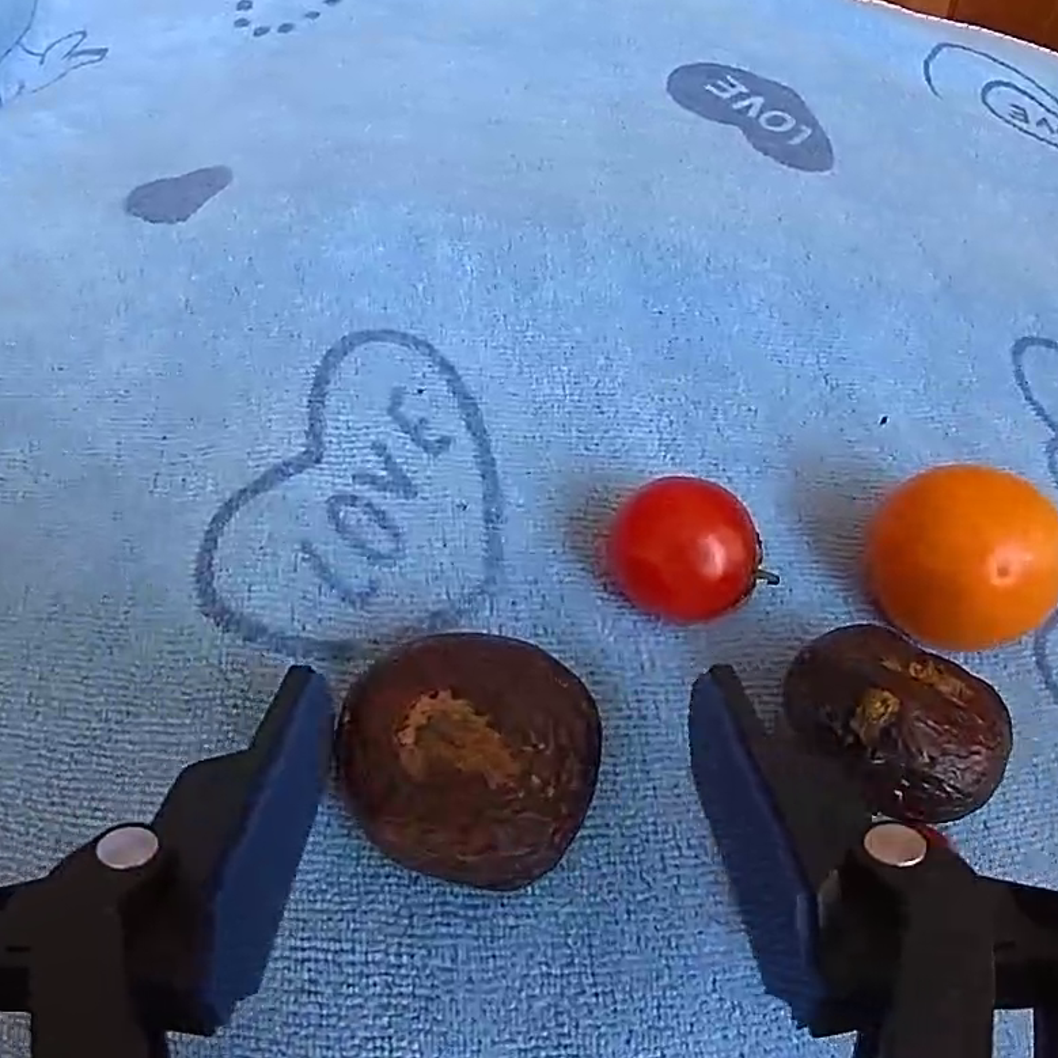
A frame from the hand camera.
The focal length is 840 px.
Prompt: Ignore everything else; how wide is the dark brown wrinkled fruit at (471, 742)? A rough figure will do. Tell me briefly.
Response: The dark brown wrinkled fruit at (471, 742) is approximately 4 centimetres in width.

